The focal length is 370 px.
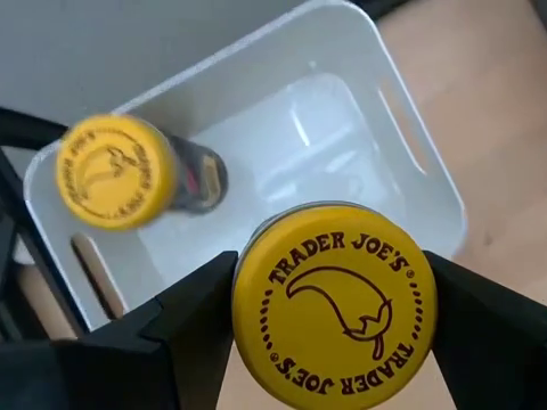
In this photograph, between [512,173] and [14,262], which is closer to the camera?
[512,173]

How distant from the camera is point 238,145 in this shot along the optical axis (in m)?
0.259

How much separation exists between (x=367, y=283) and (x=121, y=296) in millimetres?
179

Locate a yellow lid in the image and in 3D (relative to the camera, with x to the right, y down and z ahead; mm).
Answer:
(335,306), at (14, 22, 80)

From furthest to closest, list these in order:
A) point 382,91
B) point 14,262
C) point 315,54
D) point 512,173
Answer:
point 14,262
point 512,173
point 315,54
point 382,91

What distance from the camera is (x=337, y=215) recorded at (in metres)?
0.080

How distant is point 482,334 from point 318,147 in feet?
0.638

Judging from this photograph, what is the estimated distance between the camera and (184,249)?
0.266 m

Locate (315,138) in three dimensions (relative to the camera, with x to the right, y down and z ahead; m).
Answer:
(0.029, -0.046, 0.253)

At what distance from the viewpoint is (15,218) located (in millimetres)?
249

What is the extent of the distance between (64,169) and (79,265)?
0.233 feet

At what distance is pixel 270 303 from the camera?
8.0cm

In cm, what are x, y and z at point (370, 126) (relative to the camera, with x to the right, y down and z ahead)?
(6.6, -5.2, 24.6)

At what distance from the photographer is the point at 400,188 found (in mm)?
245

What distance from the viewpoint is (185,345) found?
66mm

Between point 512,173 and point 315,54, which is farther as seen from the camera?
point 512,173

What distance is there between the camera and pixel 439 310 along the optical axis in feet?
0.278

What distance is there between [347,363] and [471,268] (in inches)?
7.94
